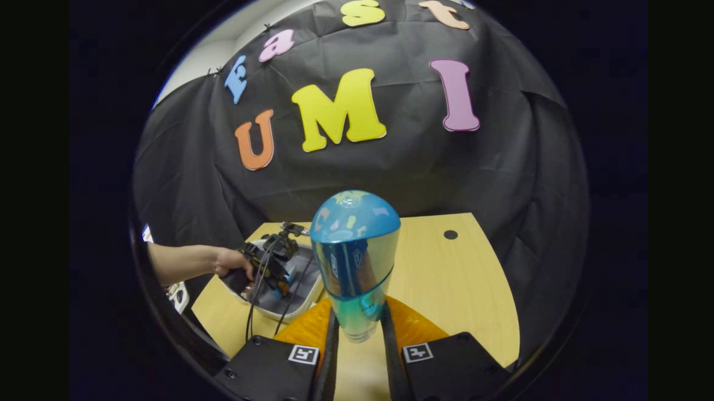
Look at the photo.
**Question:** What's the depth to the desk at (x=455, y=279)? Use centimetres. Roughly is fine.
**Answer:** 47 cm

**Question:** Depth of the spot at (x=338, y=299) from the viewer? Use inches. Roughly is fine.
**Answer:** 3 in

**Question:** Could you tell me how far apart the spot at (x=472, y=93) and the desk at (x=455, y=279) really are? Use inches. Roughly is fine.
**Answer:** 30 in

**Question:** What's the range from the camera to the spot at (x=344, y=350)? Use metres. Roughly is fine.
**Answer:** 0.32 m

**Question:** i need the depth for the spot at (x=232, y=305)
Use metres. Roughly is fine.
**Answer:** 0.50 m

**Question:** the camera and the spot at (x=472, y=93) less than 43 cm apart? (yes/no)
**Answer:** no

